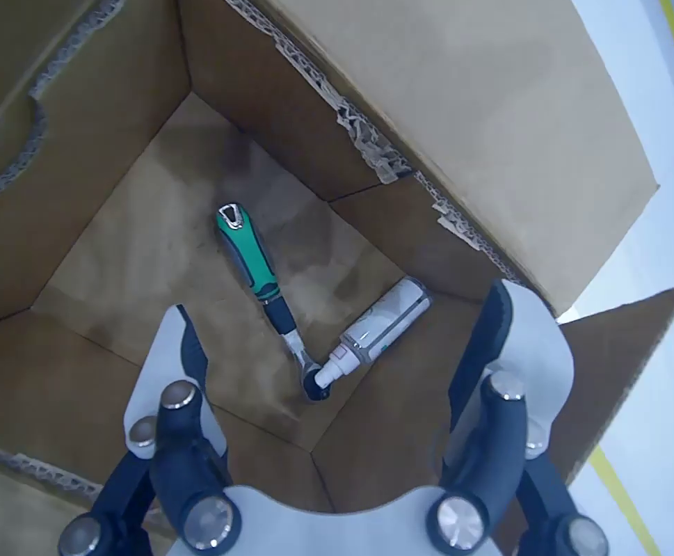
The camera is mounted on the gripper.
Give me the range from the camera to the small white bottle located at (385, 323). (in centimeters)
That's 32.5cm.
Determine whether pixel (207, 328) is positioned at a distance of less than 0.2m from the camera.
no
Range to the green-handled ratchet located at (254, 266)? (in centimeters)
It's about 29.4cm away.
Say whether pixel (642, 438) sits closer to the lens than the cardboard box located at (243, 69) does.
no
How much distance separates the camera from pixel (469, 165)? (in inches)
The depth is 7.4in.
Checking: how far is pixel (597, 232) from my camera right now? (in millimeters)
Close to 223mm.
